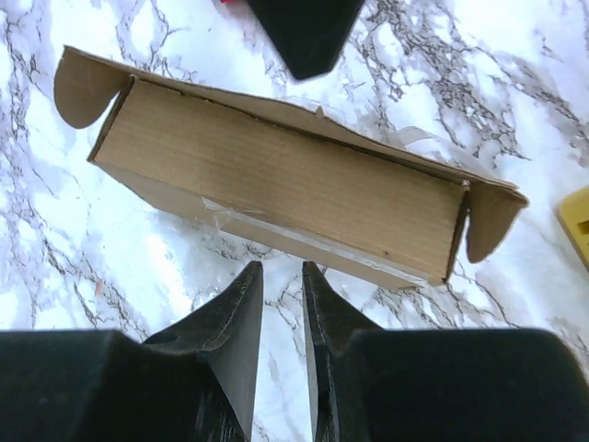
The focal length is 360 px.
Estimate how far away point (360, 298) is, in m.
0.256
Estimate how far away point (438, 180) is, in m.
0.176
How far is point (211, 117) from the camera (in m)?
0.176
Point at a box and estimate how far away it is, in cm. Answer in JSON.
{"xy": [264, 169], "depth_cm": 17.3}
